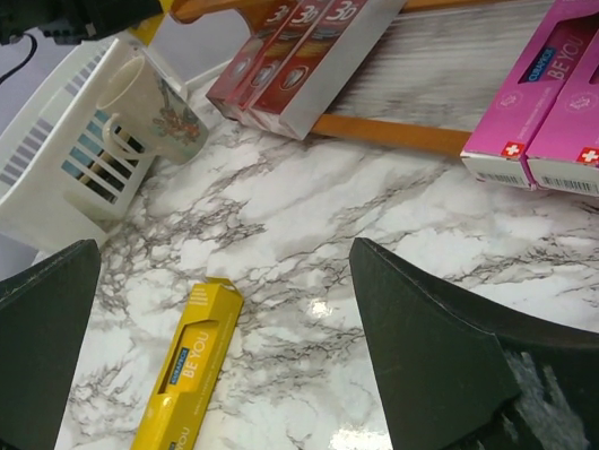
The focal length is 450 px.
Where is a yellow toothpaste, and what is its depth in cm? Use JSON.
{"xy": [167, 430], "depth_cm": 34.3}
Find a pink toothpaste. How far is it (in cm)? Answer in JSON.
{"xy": [494, 153], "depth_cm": 26.6}
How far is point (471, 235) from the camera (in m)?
0.309
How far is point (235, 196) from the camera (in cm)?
51.9
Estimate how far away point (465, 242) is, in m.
0.310
